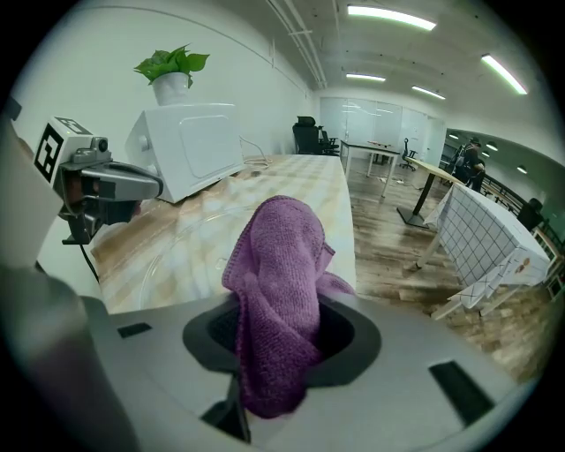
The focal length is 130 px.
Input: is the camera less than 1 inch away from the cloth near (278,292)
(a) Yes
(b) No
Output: b
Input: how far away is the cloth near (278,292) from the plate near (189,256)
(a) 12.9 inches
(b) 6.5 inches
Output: b
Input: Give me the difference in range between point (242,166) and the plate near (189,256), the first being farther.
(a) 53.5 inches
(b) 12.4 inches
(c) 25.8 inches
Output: b
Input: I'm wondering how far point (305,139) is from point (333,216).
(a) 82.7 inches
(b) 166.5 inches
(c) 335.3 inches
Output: a
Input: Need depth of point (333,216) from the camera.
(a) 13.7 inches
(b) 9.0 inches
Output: b
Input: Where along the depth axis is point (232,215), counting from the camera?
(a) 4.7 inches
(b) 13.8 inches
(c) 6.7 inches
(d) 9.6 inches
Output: d
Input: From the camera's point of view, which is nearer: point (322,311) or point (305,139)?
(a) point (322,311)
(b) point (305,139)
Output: a
